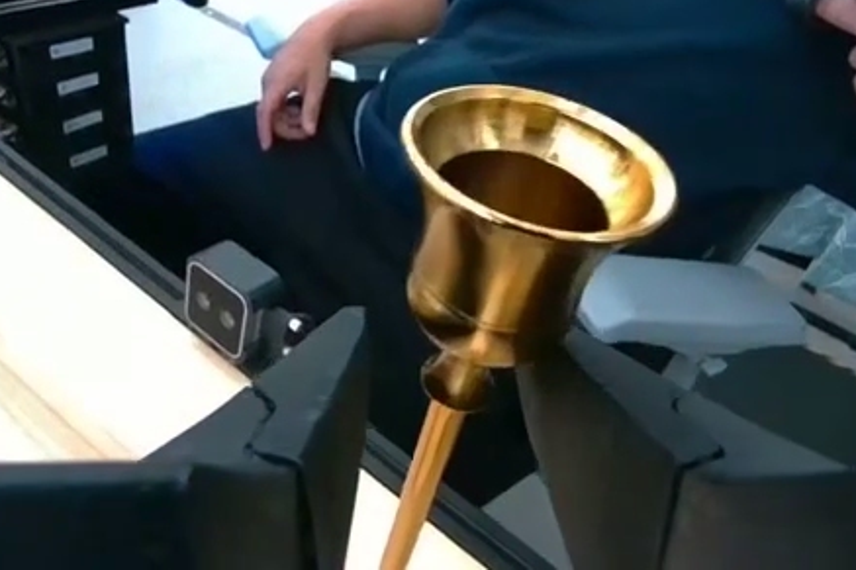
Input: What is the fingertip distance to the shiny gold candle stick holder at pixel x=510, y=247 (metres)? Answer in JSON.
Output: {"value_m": 0.041}
